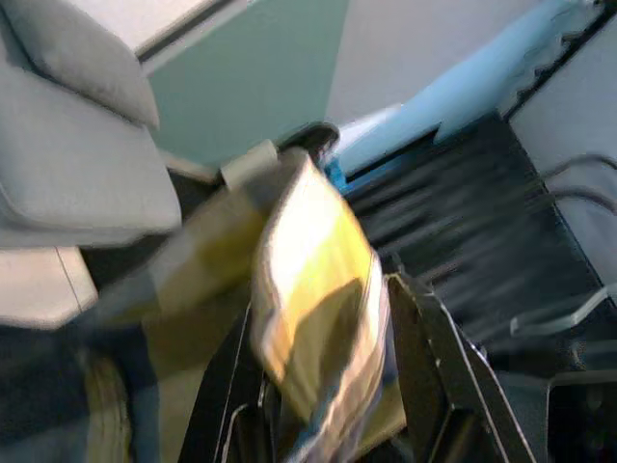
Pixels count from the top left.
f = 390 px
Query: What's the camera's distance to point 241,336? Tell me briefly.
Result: The range from the camera to point 241,336 is 8.1 cm.
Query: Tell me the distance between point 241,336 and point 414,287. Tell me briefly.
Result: The 3D distance between point 241,336 and point 414,287 comes to 4.4 cm.
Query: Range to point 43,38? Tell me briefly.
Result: In camera coordinates, point 43,38 has a depth of 78.8 cm.
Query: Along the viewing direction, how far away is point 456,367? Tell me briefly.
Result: In this image, the depth of point 456,367 is roughly 7.4 cm.
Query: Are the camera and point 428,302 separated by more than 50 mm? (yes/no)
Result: yes
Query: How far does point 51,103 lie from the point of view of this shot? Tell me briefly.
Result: The estimated depth of point 51,103 from the camera is 83.4 cm.
